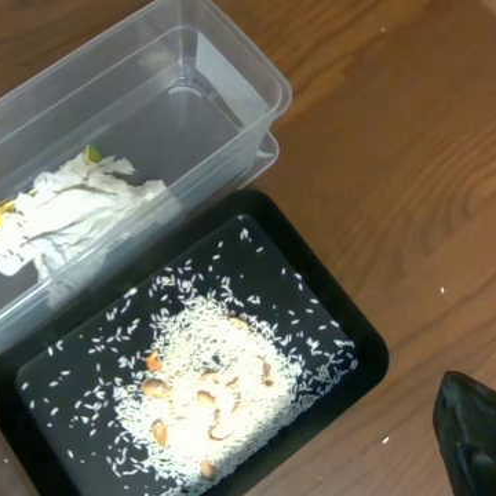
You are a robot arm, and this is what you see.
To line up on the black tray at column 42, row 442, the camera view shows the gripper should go down.
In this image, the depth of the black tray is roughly 14.1 inches.
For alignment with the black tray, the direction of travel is left.
